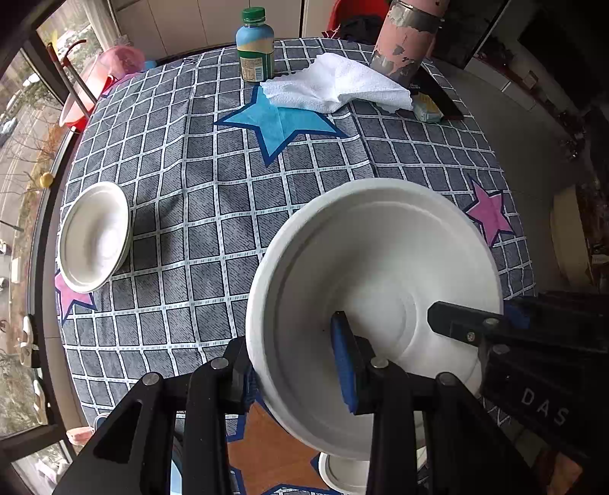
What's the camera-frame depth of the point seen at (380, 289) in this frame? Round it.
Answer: Approximately 5 inches.
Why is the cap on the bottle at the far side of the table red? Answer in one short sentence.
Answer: The cap on that bottle is actually green, not red.
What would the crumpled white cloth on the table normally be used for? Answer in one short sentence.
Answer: It is normally used for wiping or drying things.
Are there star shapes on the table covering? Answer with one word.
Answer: Yes
